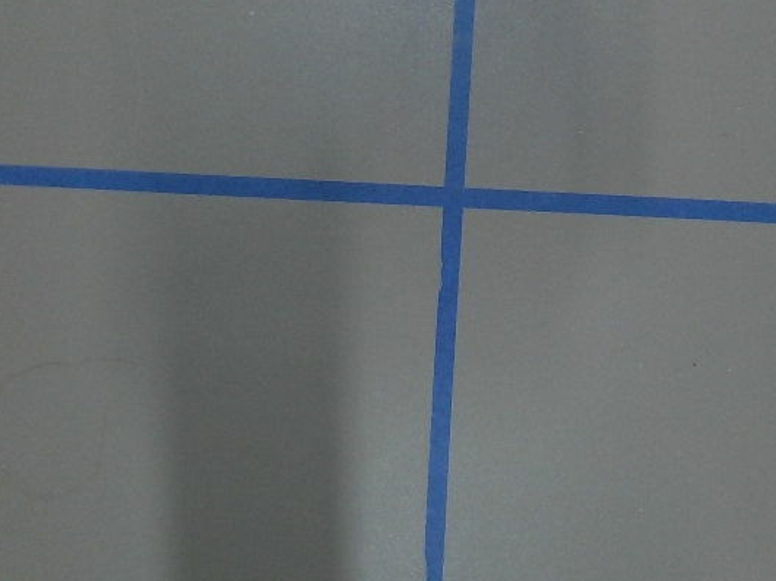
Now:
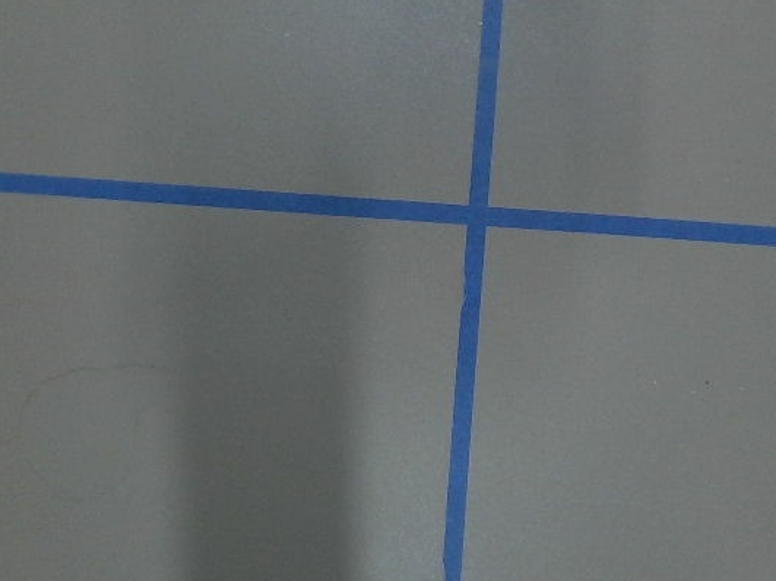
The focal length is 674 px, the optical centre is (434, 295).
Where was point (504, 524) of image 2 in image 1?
[487, 515]
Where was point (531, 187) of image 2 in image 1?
[509, 167]
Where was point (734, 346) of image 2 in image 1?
[722, 328]
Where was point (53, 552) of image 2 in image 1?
[28, 548]
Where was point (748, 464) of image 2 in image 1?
[739, 450]
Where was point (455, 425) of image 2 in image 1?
[434, 414]
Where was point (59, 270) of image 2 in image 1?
[26, 261]
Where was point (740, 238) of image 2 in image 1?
[727, 216]
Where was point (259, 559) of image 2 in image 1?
[237, 553]
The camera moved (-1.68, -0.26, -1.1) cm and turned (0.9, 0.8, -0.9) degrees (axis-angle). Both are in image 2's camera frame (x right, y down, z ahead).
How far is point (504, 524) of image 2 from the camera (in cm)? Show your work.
In image 1: (487, 515)
Lens distortion: small
Corrected for the turn = (487, 515) rotated by (-0.9, -0.8, 0.9) degrees = (474, 527)
Parallax in x = 474 - 504 = -30 px
Pixels from centre = 474 - 434 = 40 px
Depth = (focal length × move right - pixels from centre × move ahead) / parallax = (674 × (-1.68) - 40 × (-1.1)) / (-30) = (-1132.32 - (-44)) / (-30) = -1088.32 / (-30) = 36.3 cm
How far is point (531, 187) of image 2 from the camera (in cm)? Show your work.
In image 1: (509, 167)
Lens distortion: small
Corrected for the turn = (509, 167) rotated by (-0.9, -0.8, 0.9) degrees = (501, 179)
Parallax in x = 501 - 531 = -30 px
Pixels from centre = 501 - 434 = 67 px
Depth = (focal length × move right - pixels from centre × move ahead) / parallax = (674 × (-1.68) - 67 × (-1.1)) / (-30) = (-1132.32 - (-73.7)) / (-30) = -1058.62 / (-30) = 35.3 cm
